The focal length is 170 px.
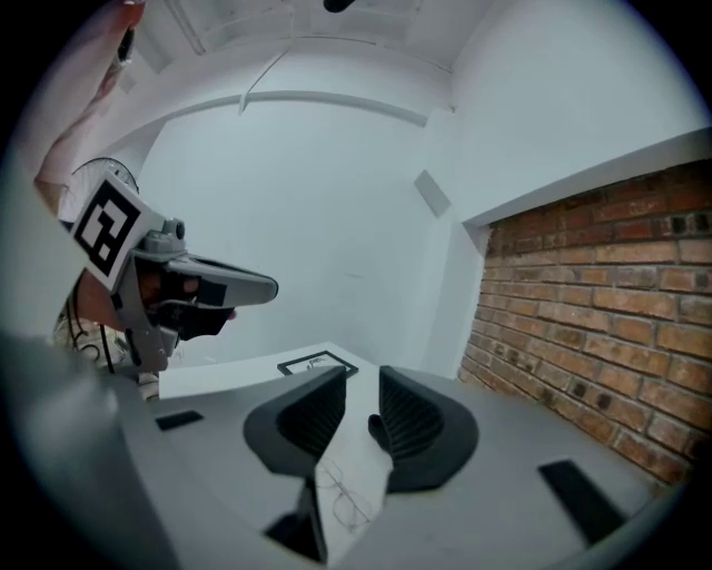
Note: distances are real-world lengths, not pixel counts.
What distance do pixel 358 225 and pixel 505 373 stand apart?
2.878 ft

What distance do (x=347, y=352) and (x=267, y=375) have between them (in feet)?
1.090

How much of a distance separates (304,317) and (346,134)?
1051 mm

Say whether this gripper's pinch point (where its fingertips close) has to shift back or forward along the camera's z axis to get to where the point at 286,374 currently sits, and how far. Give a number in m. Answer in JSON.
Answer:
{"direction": "forward", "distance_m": 0.293}

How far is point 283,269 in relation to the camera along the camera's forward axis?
772 mm

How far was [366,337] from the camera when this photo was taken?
81.6 cm

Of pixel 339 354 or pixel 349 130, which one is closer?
pixel 339 354

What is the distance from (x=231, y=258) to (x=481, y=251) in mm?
1249

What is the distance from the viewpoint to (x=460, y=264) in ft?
2.272

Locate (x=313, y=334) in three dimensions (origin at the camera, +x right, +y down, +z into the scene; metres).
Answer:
(-0.233, 0.255, 0.793)

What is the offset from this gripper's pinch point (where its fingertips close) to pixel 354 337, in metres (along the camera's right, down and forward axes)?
(-0.022, 0.220, 0.704)

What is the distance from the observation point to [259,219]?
753 millimetres

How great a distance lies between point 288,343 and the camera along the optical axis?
78.3 cm

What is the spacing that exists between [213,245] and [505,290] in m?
1.411

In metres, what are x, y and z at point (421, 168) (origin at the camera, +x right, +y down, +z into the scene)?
(0.315, -0.593, 0.739)

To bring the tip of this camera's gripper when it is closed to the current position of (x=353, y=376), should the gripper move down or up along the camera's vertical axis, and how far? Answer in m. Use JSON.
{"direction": "down", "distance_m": 0.238}

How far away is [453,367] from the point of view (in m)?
0.700

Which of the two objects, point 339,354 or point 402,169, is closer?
point 339,354

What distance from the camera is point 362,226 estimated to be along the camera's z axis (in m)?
0.802

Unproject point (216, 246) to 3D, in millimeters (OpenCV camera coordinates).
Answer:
(-779, -199, 733)

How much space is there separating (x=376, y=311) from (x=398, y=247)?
33.7 cm

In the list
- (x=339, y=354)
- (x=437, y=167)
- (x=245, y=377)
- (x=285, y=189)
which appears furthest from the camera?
(x=285, y=189)

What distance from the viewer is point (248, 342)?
0.763 meters

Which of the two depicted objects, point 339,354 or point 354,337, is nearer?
point 339,354

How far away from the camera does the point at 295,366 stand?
445 millimetres

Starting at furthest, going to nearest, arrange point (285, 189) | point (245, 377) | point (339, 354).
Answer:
point (285, 189) → point (339, 354) → point (245, 377)

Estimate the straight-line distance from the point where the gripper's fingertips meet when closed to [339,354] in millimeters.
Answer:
557
